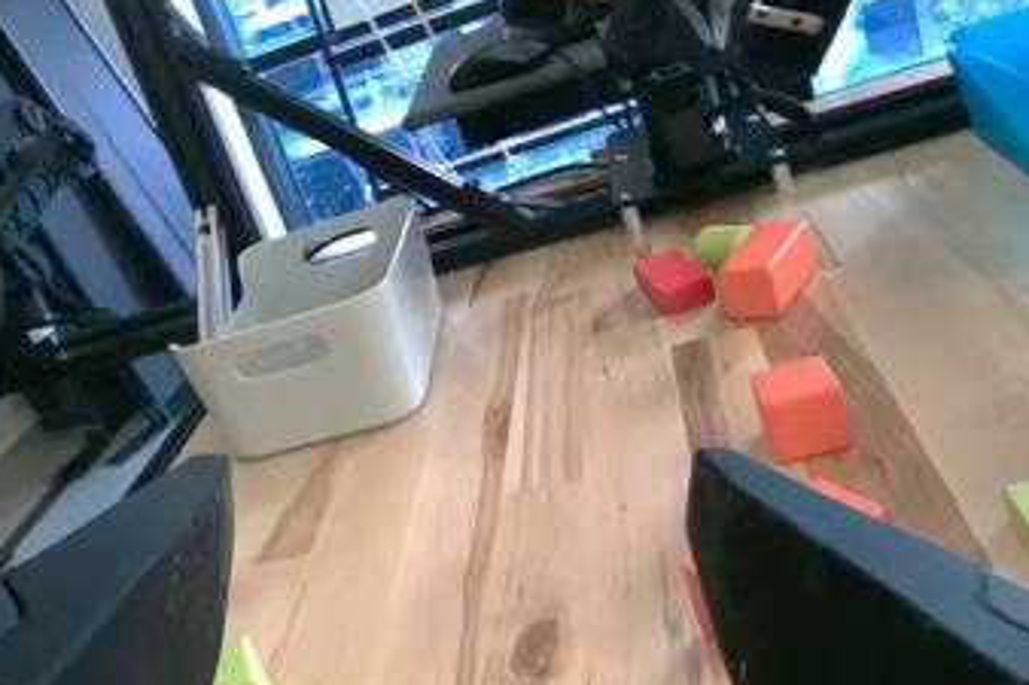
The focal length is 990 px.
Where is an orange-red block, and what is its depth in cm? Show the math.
Position in the image: (768, 269)
Opposite edges: (742, 244), (795, 298)
Apparent span = √((795 − 742)² + (298 − 244)²) = 76 px
Physical span ≈ 4.0 cm
Distance from the camera = focal length × physical span ÷ apparent span = 990 × 4.0 ÷ 76 = 52.1 cm
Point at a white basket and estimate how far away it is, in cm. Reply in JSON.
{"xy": [315, 366], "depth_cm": 55.7}
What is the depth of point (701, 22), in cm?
49.5
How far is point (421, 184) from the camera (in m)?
0.758
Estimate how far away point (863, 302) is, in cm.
50.9
